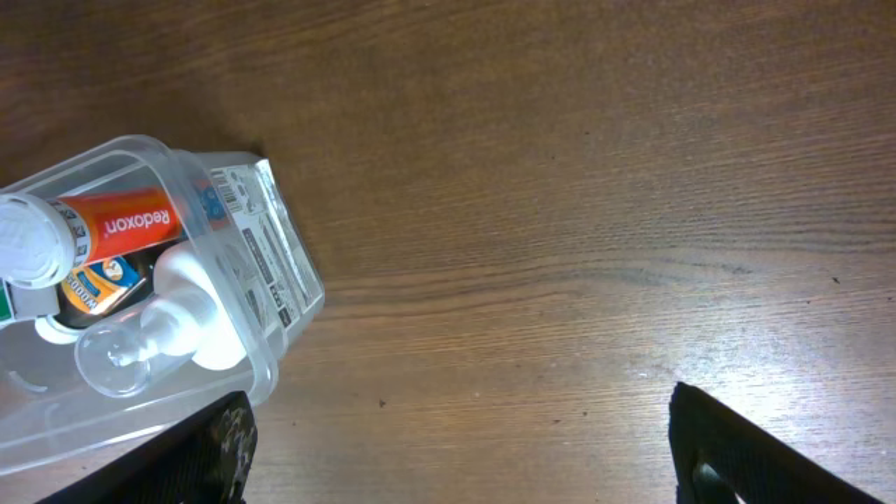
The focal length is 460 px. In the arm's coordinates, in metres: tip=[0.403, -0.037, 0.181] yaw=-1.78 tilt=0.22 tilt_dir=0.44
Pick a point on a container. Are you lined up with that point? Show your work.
Container: pixel (259, 254)
Going straight down, the gripper lands at: (487, 230)
Gap right in the picture: about -0.117 m
Gap up in the picture: about -0.004 m
Picture right, in the arm's axes = (cos(yaw), sin(yaw)) = (cos(-1.78), sin(-1.78)) = (-0.208, -0.978)
Picture up, in the arm's axes = (-sin(yaw), cos(yaw)) = (0.978, -0.208)
Move = gap right * picture right + gap up * picture up = -0.117 * (-0.208, -0.978) + (-0.004) * (0.978, -0.208) = (0.020, 0.115) m
Goal = tip + move = (0.403, -0.037) + (0.020, 0.115) = (0.423, 0.078) m
Length of the move = sqrt(0.020^2 + 0.115^2) = 0.117 m
Lined up (within 0.02 m)? 0.117 >= 0.02, so no
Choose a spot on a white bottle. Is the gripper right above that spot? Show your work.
White bottle: pixel (172, 329)
Going straight down, the gripper lands at: (487, 230)
Gap right in the picture: about -0.121 m
Gap up in the picture: about -0.019 m
Picture right, in the arm's axes = (cos(yaw), sin(yaw)) = (cos(-1.78), sin(-1.78)) = (-0.208, -0.978)
Picture up, in the arm's axes = (-sin(yaw), cos(yaw)) = (0.978, -0.208)
Move = gap right * picture right + gap up * picture up = -0.121 * (-0.208, -0.978) + (-0.019) * (0.978, -0.208) = (0.007, 0.122) m
Goal = tip + move = (0.403, -0.037) + (0.007, 0.122) = (0.410, 0.085) m
Length of the move = sqrt(0.007^2 + 0.122^2) = 0.122 m
Lined up (within 0.02 m)? 0.122 >= 0.02, so no
